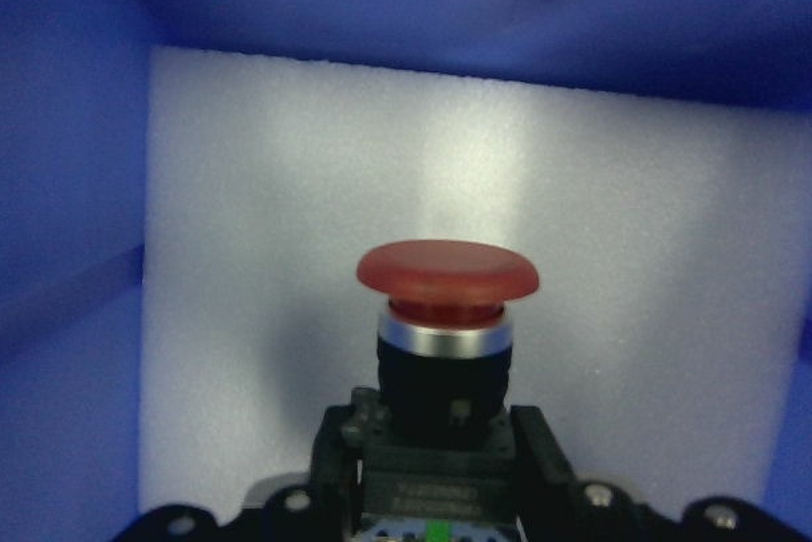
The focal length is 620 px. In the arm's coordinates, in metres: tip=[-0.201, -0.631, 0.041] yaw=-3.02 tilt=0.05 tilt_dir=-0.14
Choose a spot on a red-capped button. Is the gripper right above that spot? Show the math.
Red-capped button: pixel (456, 283)
Going straight down, the gripper lands at: (431, 444)
Error right in the image ≈ 0.006 m
Error up in the image ≈ 0.048 m
Image right, in the arm's axes = (cos(yaw), sin(yaw)) = (cos(-3.02), sin(-3.02)) = (-0.993, -0.121)
Image up, in the arm's axes = (-sin(yaw), cos(yaw)) = (0.121, -0.993)
Move = error right × image right + error up × image up = 0.006 × (-0.993, -0.121) + 0.048 × (0.121, -0.993) = (0.000, -0.048) m
Goal = tip + move = (-0.201, -0.631) + (0.000, -0.048) = (-0.201, -0.679) m
Distance to move = √(0.000² + (-0.048)²) = 0.048 m
Lined up (within 0.02 m)? 0.048 ≥ 0.02, so no
